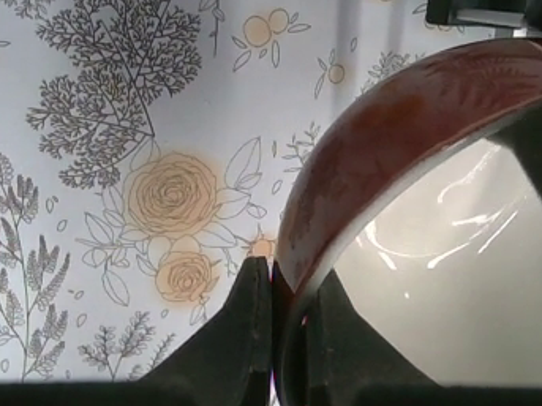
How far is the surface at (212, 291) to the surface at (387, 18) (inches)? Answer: Estimated: 5.8 in.
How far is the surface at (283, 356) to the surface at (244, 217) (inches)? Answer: Estimated: 6.9 in.
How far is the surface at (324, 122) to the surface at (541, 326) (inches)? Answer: Estimated: 5.4 in.
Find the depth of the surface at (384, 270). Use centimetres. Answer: I'd say 17.5 cm.
